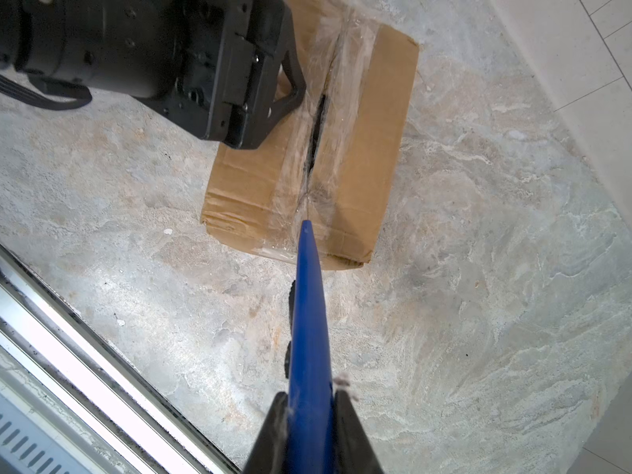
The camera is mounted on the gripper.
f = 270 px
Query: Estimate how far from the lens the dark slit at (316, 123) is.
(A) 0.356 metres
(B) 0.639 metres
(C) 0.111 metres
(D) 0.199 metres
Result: (D)
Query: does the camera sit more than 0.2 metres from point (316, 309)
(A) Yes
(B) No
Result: (B)
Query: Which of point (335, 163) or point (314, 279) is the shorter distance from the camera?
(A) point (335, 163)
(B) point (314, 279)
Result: (B)
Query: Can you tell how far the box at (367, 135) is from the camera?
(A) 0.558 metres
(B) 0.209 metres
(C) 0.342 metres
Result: (B)
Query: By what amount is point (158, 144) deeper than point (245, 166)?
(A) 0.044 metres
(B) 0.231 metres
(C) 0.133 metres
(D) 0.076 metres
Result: (C)
